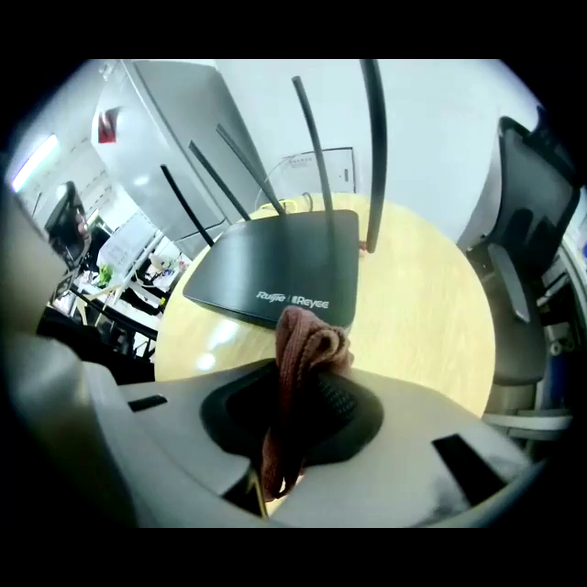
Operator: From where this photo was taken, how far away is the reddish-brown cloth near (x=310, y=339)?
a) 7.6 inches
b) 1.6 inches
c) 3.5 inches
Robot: c) 3.5 inches
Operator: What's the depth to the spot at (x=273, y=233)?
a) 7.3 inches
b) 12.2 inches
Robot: a) 7.3 inches
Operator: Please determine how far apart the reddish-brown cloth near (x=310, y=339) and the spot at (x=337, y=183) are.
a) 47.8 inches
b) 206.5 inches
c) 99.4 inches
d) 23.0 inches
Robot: d) 23.0 inches
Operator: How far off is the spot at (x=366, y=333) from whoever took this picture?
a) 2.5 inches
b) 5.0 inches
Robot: b) 5.0 inches
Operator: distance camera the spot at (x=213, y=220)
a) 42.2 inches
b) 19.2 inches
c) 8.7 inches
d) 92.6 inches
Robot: b) 19.2 inches
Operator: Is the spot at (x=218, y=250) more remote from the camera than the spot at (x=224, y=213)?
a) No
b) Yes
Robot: a) No
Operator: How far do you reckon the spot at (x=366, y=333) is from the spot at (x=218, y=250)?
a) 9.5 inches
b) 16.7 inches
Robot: a) 9.5 inches
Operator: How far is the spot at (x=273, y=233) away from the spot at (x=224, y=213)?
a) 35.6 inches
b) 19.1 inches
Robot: b) 19.1 inches
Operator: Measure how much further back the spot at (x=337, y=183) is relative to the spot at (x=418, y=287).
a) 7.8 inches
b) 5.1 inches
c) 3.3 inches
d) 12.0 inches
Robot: d) 12.0 inches
